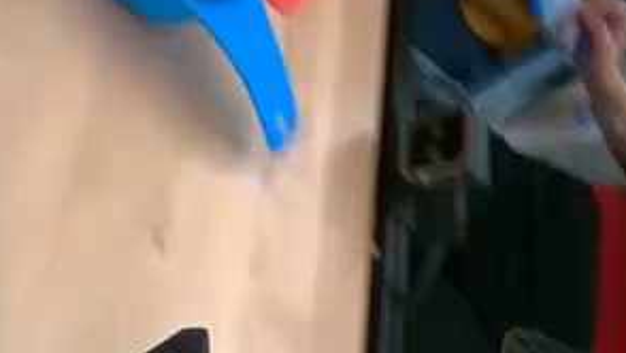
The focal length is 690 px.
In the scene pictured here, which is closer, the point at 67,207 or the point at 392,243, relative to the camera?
the point at 67,207

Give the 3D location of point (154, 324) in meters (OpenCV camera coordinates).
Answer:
(-0.066, 0.061, 0.280)

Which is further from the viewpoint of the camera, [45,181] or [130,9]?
[130,9]

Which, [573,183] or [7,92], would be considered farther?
[573,183]

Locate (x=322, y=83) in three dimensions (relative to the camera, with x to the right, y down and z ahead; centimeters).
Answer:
(0.5, -5.3, 41.1)

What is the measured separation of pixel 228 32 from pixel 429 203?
17.3 centimetres

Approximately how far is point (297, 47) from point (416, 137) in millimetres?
94

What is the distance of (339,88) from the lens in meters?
0.42

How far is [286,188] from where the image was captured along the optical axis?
1.194ft

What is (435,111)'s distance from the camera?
43.3 cm

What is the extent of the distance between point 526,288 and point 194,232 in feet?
1.50

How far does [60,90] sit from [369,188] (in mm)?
204

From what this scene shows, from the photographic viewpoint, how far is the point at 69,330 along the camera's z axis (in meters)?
0.25

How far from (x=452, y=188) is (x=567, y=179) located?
1.231 feet

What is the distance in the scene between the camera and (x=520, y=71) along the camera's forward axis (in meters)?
1.26

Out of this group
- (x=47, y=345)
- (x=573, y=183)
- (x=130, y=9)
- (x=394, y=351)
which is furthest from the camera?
(x=573, y=183)

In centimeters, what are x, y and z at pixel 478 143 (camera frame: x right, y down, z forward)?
(9.8, -1.9, 41.7)

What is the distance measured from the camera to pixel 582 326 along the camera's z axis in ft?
2.21

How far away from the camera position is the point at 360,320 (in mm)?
381

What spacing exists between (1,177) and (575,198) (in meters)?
0.62

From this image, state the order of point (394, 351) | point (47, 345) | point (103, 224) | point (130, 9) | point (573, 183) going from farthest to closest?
point (573, 183)
point (394, 351)
point (130, 9)
point (103, 224)
point (47, 345)

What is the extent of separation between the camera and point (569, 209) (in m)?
0.71

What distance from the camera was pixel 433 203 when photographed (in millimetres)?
415
